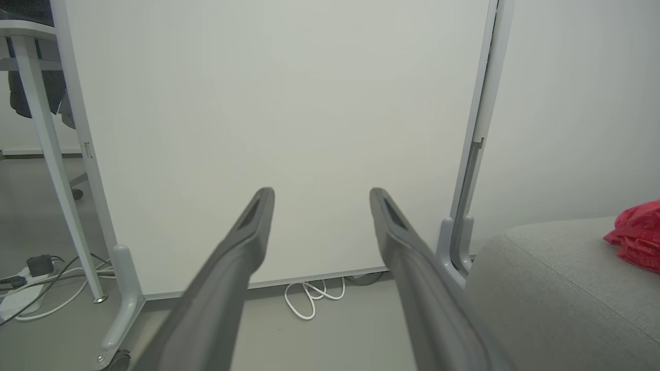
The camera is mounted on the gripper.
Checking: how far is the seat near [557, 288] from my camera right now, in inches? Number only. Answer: 16.3
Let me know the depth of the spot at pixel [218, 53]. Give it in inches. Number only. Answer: 21.5
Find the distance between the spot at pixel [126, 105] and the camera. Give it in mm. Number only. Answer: 540
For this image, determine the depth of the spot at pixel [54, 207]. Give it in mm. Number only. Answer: 1326
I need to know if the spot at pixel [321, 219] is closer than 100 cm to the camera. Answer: yes
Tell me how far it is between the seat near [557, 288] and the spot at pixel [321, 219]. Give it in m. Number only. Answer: 0.526
